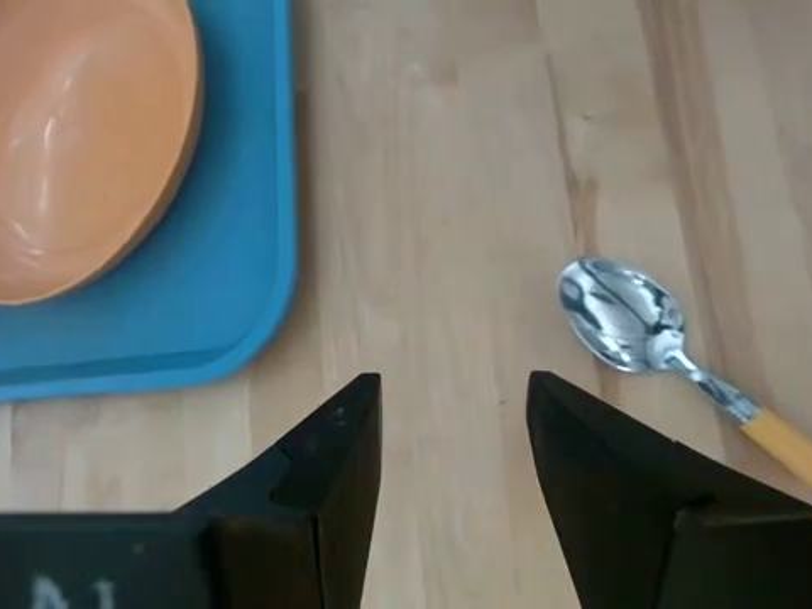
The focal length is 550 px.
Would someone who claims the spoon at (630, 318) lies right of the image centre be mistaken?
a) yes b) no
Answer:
b
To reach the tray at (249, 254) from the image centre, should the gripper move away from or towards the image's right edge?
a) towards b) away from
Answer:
b
